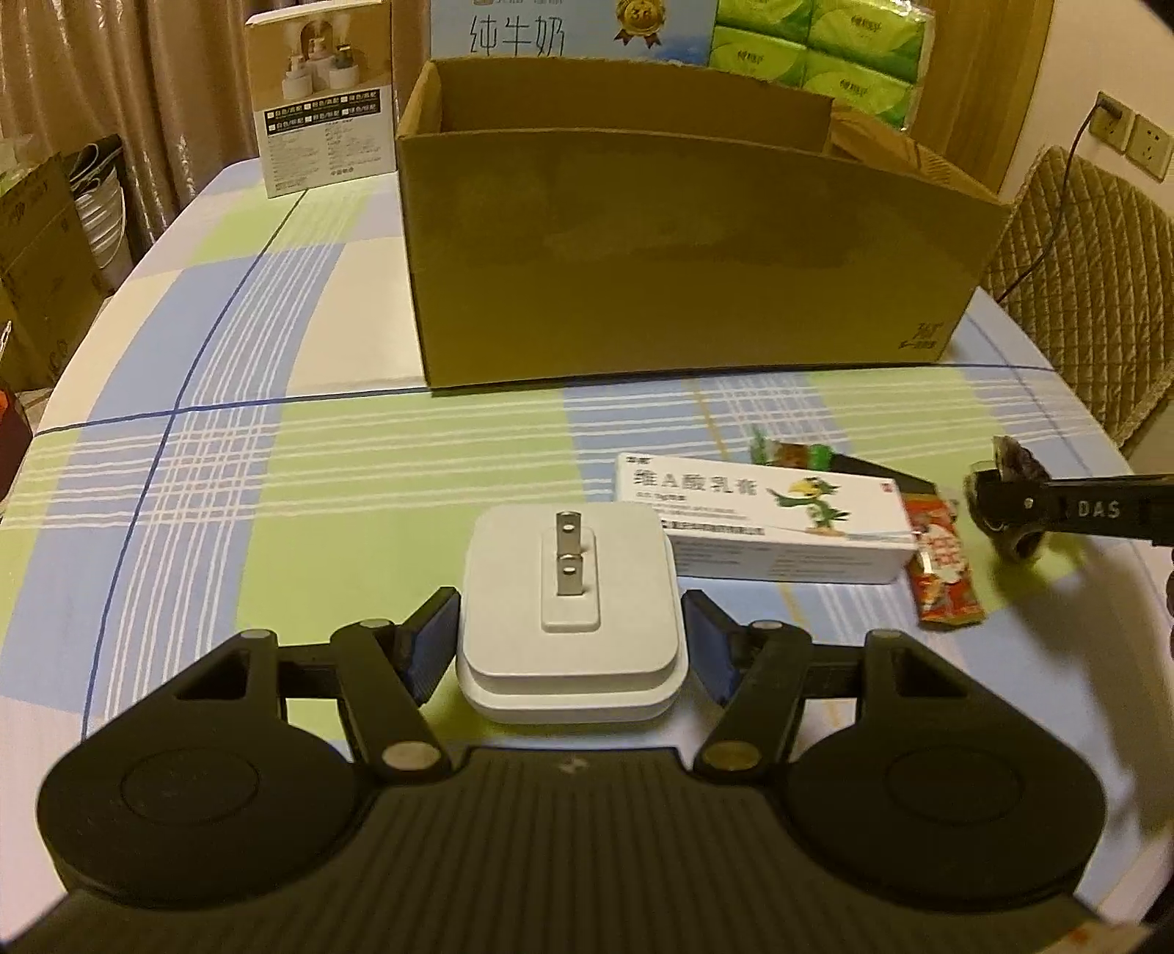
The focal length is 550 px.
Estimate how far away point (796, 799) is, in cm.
5.0
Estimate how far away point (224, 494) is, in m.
0.213
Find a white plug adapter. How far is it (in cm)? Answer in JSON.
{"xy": [572, 630], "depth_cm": 13.1}
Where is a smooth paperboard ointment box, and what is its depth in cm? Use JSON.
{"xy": [735, 521], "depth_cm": 19.3}
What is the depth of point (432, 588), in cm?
19.6
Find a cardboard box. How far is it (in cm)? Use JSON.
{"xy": [596, 216], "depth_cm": 20.3}
